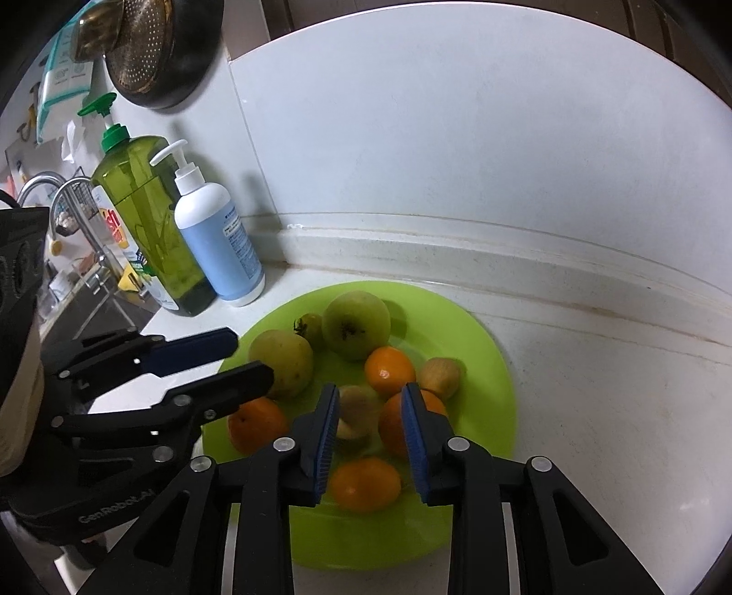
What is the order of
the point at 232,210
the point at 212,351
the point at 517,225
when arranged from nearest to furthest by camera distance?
1. the point at 212,351
2. the point at 517,225
3. the point at 232,210

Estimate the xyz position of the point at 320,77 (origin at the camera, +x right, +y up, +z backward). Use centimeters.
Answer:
(-3.9, 18.8, -16.2)

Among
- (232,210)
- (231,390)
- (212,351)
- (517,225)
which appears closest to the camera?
(231,390)

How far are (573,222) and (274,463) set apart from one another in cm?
25.0

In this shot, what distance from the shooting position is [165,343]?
0.392ft

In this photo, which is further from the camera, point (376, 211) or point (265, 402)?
point (376, 211)

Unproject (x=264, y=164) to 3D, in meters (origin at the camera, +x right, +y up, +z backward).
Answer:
(-0.108, 0.154, -0.245)

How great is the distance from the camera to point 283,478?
0.07m

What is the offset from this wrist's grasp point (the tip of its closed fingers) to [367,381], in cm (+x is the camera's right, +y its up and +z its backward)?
(-0.3, -1.1, -6.9)

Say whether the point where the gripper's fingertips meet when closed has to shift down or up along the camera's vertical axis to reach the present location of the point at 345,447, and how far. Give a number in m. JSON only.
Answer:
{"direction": "down", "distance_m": 0.048}

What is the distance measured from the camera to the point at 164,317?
310 millimetres

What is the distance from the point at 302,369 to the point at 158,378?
19.5cm

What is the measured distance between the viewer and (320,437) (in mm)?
82

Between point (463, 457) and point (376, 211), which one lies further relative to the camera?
point (376, 211)

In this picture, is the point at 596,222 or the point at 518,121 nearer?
the point at 518,121

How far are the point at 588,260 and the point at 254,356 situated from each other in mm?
278

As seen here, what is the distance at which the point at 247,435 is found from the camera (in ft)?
0.49

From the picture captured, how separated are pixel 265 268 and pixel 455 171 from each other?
0.25 meters

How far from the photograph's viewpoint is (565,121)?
124 mm

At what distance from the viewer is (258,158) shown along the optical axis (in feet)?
0.79

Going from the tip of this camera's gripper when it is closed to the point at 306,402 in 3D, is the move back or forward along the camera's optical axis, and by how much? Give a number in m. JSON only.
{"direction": "forward", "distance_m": 0.064}

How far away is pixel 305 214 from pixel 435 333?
0.18 meters

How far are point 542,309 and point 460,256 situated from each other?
91 mm

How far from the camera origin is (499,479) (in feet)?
0.21

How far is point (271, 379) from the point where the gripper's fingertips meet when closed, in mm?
49

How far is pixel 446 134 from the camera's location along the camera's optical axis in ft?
0.56

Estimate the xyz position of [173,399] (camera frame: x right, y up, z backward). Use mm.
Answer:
(-78, -34, -89)
